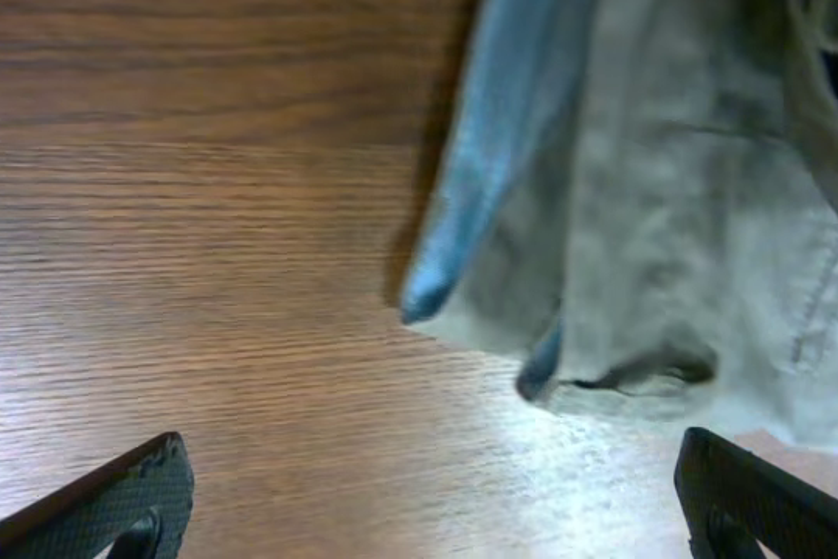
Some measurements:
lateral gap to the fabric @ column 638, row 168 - right 5.7 cm
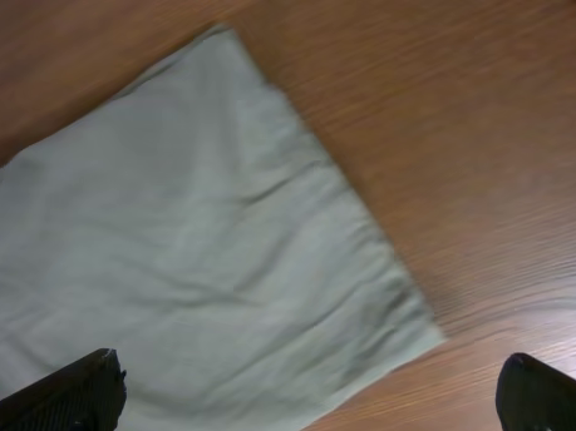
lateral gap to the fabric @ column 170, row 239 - left 10.7 cm
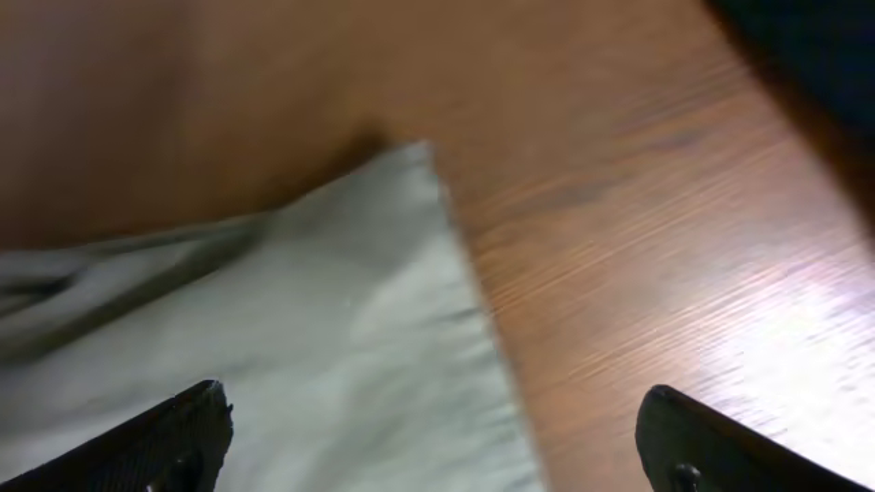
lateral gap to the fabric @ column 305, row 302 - left 7.0 cm
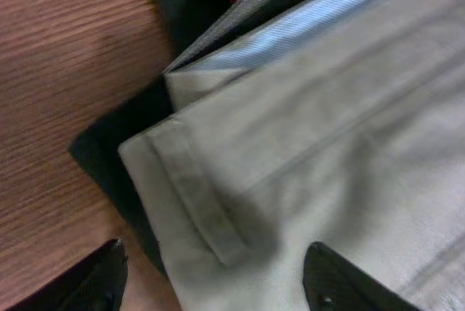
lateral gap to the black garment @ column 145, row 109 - left 3.3 cm
